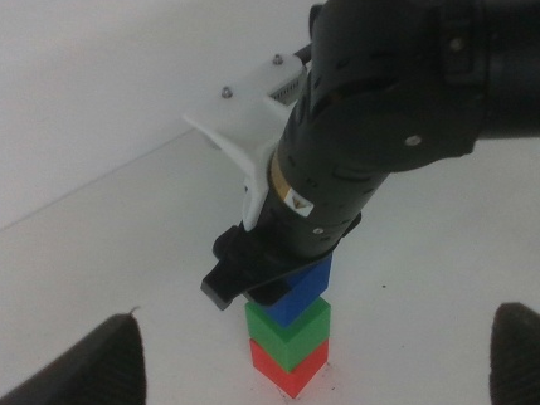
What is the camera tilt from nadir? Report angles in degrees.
43
